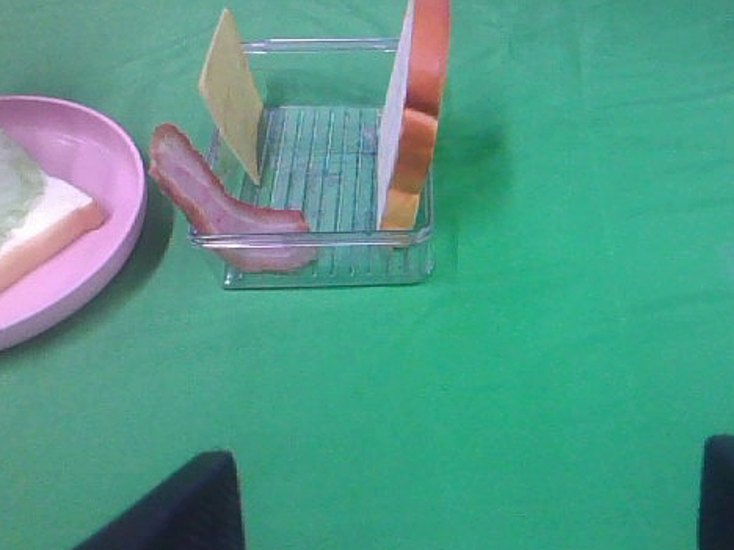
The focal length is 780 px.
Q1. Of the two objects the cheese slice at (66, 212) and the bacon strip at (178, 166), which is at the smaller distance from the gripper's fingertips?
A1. the bacon strip

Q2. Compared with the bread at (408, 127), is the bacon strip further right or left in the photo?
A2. left

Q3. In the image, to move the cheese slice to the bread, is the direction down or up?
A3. up

